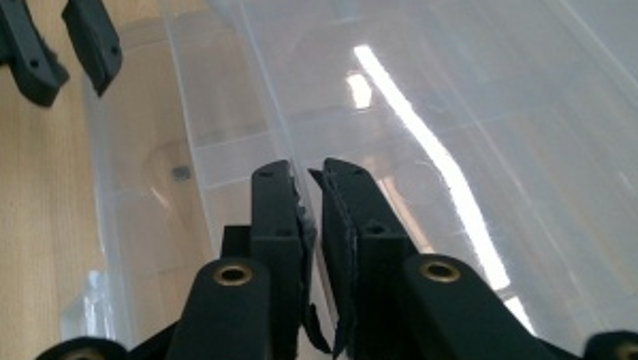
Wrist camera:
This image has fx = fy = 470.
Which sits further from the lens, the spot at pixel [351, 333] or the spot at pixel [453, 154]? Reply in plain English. Between the spot at pixel [453, 154] and the spot at pixel [351, 333], the greater distance from the camera belongs to the spot at pixel [453, 154].
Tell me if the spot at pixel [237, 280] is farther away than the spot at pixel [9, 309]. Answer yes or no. No
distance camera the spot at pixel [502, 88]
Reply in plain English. Seen from the camera, the spot at pixel [502, 88] lies at a depth of 7.9 inches.
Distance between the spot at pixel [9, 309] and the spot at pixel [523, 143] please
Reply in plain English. Going straight from the spot at pixel [9, 309] to the spot at pixel [523, 143] covers 11.1 inches.
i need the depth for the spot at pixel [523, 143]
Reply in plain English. The distance between the camera and the spot at pixel [523, 143] comes out to 7.6 inches.
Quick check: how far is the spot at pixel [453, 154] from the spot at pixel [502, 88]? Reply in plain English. A straight line from the spot at pixel [453, 154] to the spot at pixel [502, 88] would be 1.5 inches long.
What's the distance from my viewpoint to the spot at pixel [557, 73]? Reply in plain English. Seen from the camera, the spot at pixel [557, 73] lies at a depth of 7.9 inches.
